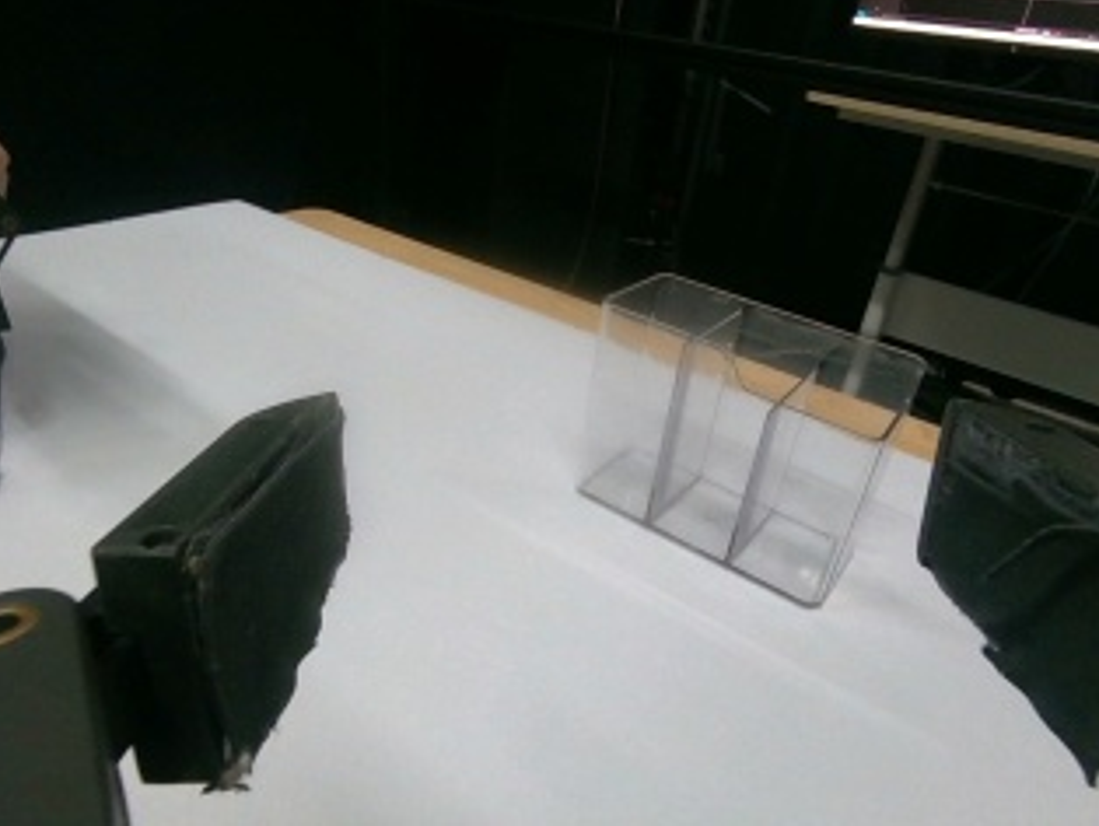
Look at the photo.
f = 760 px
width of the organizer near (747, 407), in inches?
The physical width of the organizer near (747, 407) comes out to 5.0 in.
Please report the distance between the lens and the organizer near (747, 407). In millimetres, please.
Seen from the camera, the organizer near (747, 407) lies at a depth of 306 mm.
